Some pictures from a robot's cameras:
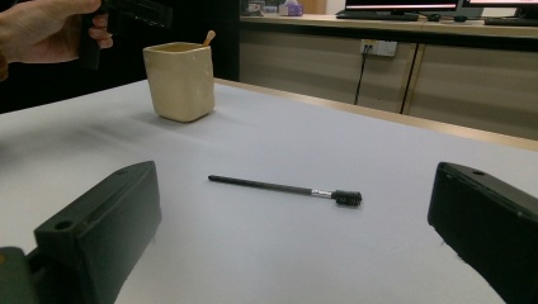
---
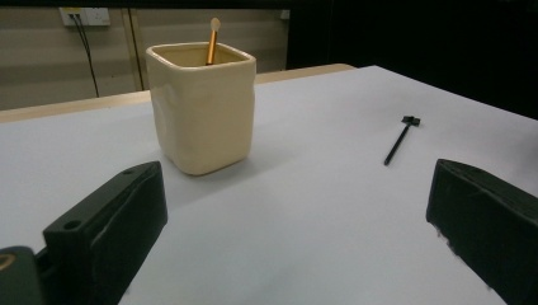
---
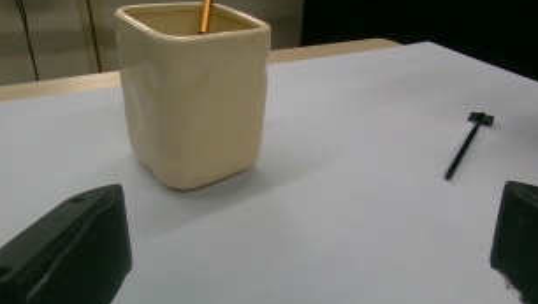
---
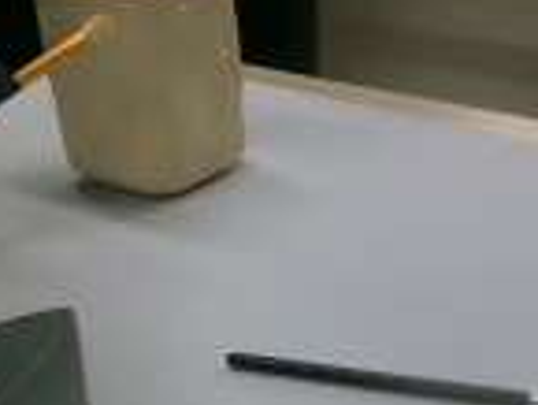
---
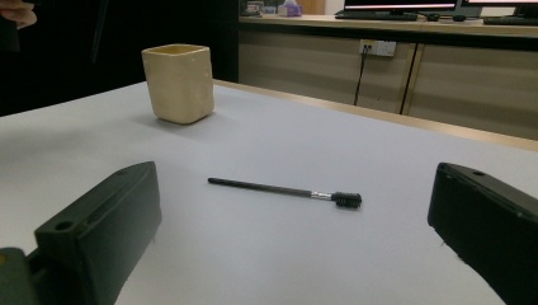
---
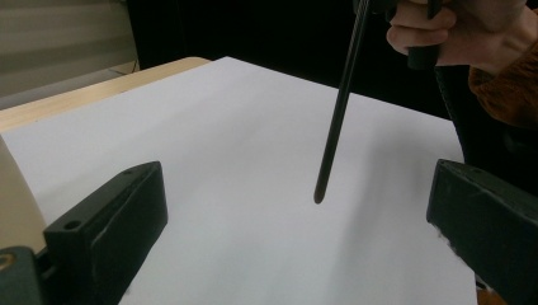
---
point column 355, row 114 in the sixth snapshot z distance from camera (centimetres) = 46.3
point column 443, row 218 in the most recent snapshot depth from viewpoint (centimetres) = 8.0
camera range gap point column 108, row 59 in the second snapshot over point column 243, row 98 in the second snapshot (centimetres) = 102.6
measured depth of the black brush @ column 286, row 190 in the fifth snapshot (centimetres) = 28.8
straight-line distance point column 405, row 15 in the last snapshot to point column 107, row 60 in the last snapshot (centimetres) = 175.8
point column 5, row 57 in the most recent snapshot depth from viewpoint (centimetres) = 115.6
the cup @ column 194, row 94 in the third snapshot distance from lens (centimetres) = 23.0
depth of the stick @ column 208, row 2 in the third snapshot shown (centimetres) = 28.5
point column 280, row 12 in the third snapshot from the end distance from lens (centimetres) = 148.7
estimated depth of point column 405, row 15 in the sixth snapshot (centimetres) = 21.1
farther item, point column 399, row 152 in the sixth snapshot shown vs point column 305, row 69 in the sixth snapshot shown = point column 305, row 69 in the sixth snapshot shown
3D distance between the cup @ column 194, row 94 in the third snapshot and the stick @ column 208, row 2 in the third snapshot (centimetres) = 9.3
